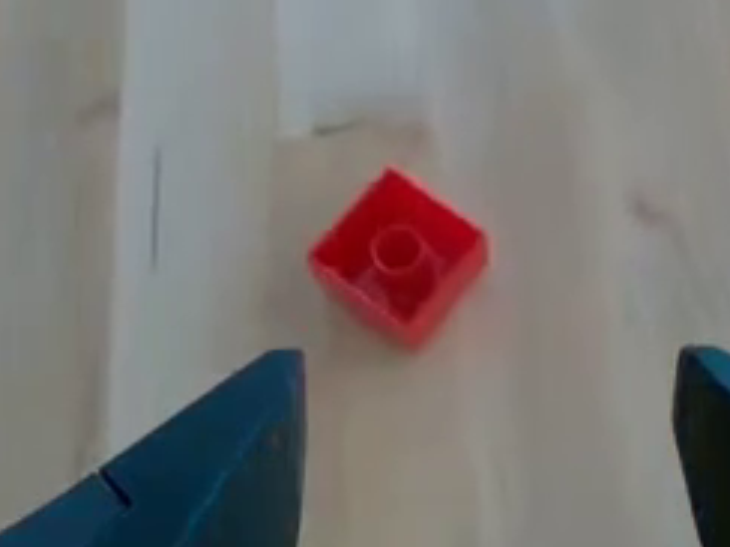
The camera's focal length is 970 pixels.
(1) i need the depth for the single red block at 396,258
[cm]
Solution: Around 24.1 cm
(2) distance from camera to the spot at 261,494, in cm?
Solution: Around 8.5 cm
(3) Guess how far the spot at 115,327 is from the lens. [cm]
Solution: Around 26.0 cm
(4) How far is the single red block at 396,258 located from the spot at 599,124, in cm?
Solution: Around 7.2 cm
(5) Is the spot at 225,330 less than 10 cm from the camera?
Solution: No
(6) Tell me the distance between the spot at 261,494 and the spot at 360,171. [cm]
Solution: Around 18.9 cm
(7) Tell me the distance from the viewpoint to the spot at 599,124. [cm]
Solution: Around 26.4 cm
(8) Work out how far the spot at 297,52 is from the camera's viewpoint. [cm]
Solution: Around 28.5 cm
